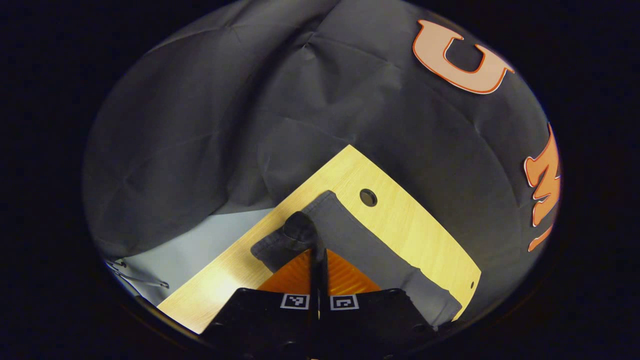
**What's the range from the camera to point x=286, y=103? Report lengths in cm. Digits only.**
48.3

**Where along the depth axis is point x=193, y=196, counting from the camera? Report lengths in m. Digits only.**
0.552

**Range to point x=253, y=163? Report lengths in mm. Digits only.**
667

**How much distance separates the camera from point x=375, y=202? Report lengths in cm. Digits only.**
40.0

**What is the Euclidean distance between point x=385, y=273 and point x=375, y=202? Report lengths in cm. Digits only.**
20.9

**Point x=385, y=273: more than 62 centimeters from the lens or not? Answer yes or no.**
No

